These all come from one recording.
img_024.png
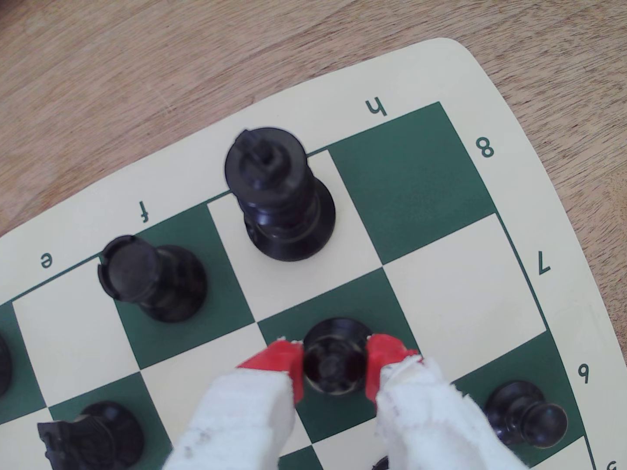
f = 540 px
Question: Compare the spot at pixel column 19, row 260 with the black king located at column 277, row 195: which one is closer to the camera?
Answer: the black king located at column 277, row 195

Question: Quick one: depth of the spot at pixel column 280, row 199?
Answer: 99 millimetres

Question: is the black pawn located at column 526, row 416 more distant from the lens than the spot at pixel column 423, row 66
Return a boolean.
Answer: false

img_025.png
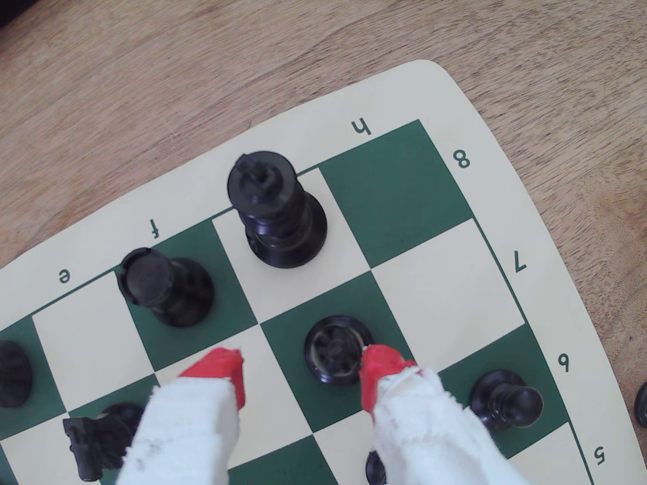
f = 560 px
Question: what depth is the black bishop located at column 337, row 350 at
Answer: 146 millimetres

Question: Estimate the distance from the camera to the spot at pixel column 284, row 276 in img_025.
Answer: 169 millimetres

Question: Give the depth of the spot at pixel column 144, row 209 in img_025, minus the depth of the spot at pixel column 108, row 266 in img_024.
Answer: 58 millimetres

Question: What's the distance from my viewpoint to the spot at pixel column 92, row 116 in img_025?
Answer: 185 millimetres

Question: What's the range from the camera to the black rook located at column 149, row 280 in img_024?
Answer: 114 millimetres

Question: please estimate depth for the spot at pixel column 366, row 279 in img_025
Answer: 167 millimetres

